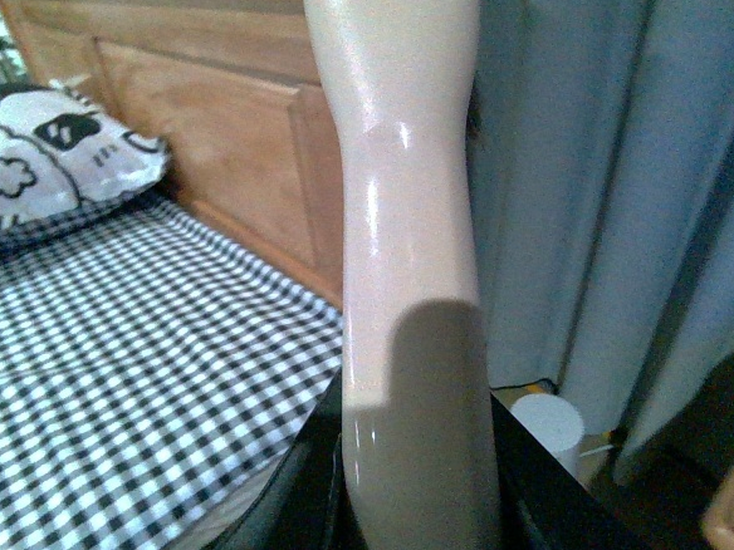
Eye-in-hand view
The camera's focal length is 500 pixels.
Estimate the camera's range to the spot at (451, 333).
7.7 cm
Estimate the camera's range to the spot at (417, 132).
9.0 cm
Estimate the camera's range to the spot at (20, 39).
106.6 cm
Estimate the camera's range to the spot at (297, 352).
54.7 cm
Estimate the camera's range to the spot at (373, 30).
9.5 cm
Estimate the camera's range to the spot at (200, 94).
65.3 cm
